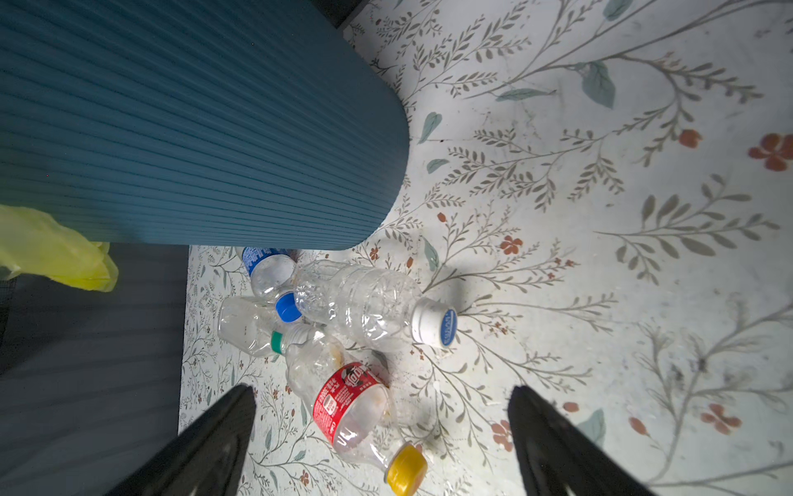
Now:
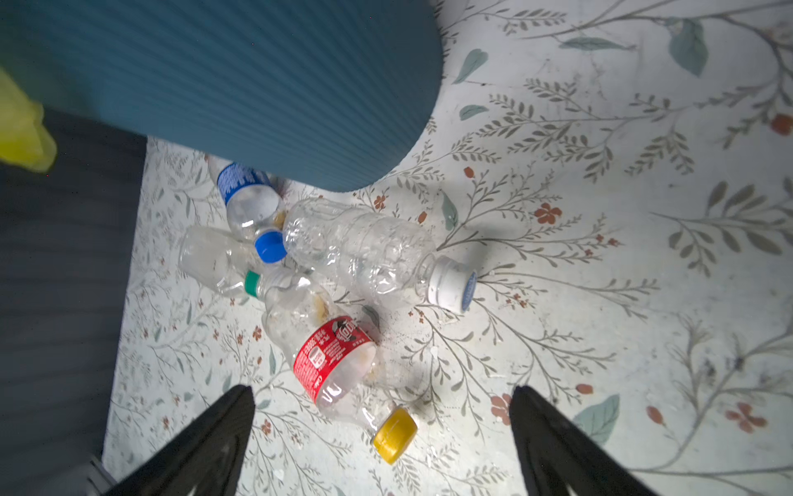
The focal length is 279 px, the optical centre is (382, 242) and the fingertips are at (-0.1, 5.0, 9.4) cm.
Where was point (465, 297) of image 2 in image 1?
[444, 333]
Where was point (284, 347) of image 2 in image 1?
[304, 398]
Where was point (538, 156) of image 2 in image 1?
[495, 195]
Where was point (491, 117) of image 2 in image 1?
[452, 167]
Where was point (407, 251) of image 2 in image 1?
[401, 294]
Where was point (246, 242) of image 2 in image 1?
[270, 306]
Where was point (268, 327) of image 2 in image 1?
[291, 381]
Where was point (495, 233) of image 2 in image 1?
[471, 269]
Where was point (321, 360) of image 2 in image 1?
[333, 407]
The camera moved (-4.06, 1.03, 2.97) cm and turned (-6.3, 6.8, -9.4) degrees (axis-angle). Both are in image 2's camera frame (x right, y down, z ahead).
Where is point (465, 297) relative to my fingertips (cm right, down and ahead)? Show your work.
In image 1: (444, 333)
Lens distortion: small
With the camera's turn undone = (444, 333) rotated by (6.3, -6.8, 9.4) degrees = (396, 305)
Disparity in x = 396 − 465 = -69 px
Pixels from centre = 396 − 382 = 14 px
Depth = (focal length × move right − pixels from centre × move ahead) ÷ disparity = (279 × (-4.06) − 14 × 2.97) ÷ (-69) = (-1132.74 − 41.58) ÷ (-69) = -1174.32 ÷ (-69) = 17.0 cm
Right of the camera ≈ 5.1 cm
Down from the camera ≈ 3.2 cm
Offset = (right, down, depth) − fingertips = (5.1, 3.2, 17.0) − (-0.1, 5.0, 9.4) = (5.2, -1.8, 7.6) cm
Would the fingertips close on that exact spot? no
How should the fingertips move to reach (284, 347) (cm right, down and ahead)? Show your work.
In image 1: (304, 398)
Lens distortion: small
With the camera's turn undone = (304, 398) rotated by (6.3, -6.8, 9.4) degrees = (250, 349)
Disparity in x = 250 − 284 = -34 px
Pixels from centre = 250 − 382 = -132 px
Depth = (focal length × move right − pixels from centre × move ahead) ÷ disparity = (279 × (-4.06) − (-132) × 2.97) ÷ (-34) = (-1132.74 − (-392.04)) ÷ (-34) = -740.7 ÷ (-34) = 21.8 cm
Right of the camera ≈ -7.6 cm
Down from the camera ≈ 7.7 cm
Offset = (right, down, depth) − fingertips = (-7.6, 7.7, 21.8) − (-0.1, 5.0, 9.4) = (-7.5, 2.7, 12.4) cm
Would the fingertips close on that exact spot? no
